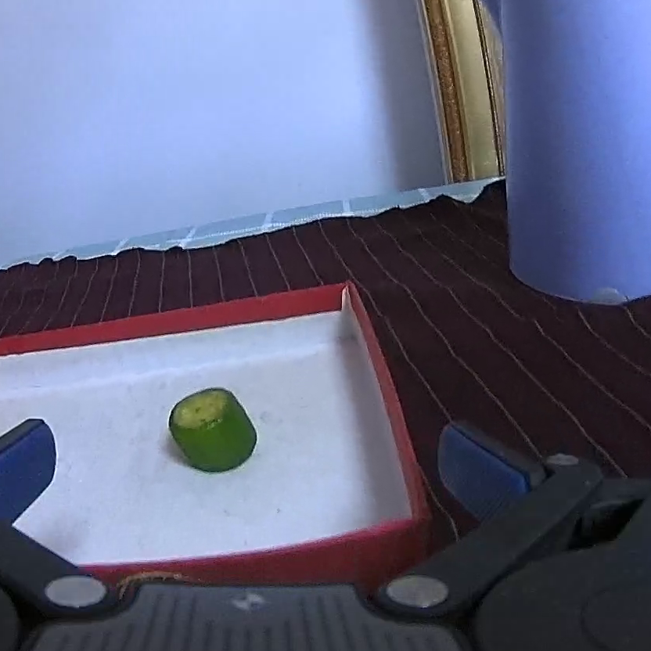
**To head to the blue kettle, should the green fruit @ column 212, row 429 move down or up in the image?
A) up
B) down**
A

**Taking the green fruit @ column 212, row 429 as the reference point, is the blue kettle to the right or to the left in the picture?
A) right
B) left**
A

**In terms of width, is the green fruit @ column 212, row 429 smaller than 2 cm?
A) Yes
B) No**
B

